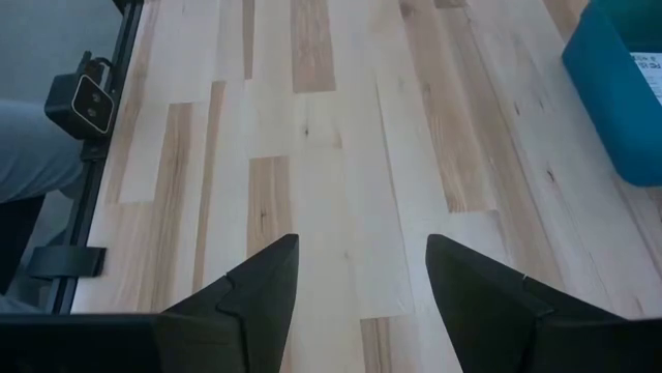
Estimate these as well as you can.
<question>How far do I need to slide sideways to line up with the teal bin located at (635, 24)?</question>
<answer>Right 12.0 inches</answer>
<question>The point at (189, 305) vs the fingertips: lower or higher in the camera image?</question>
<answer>Lower</answer>
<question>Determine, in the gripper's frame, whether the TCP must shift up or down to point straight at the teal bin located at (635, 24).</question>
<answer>Up</answer>
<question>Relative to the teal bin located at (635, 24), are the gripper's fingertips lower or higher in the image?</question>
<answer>Lower</answer>
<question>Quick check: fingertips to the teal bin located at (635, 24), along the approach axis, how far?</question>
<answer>11.4 inches</answer>
